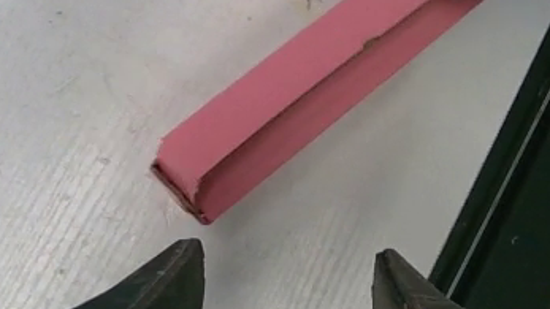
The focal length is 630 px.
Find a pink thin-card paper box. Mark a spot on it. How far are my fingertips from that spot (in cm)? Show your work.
Where the fingertips would meet: at (284, 259), depth ≈ 14.9 cm
Pink thin-card paper box: at (254, 125), depth ≈ 17.6 cm
Forward = object depth - fingertip depth = 17.6 - 14.9 = 2.7 cm
Right of the fingertips ≈ -0.9 cm
Down from the fingertips ≈ -3.4 cm
Straight-line distance = √(forward² + right² + down²) = √(2.7² + (-0.9)² + (-3.4)²) = 4.4 cm
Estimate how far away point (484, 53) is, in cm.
28.9
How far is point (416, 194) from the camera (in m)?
0.28
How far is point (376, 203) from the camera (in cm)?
27.6
